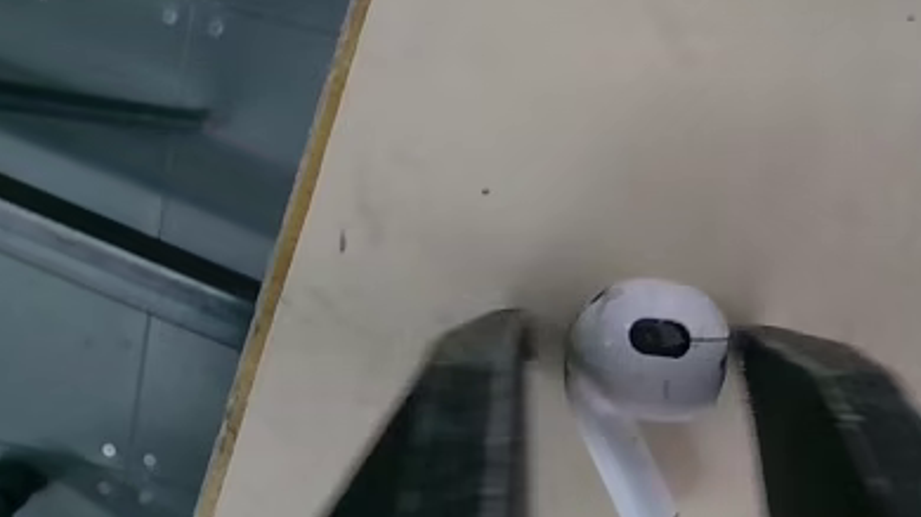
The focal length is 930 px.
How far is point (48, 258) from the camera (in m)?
0.81
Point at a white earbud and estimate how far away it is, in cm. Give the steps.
Pixel: (648, 348)
Edge pixels: (605, 480), (670, 283)
Size in the image = sqrt((670 - 605)**2 + (480 - 283)**2) = 207 px
Real size ~ 2.4 cm
Depth = focal length * real size / size in the image = 930 * 2.4 / 207 = 10.8 cm
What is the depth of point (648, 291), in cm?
10.3
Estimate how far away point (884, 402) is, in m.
0.08
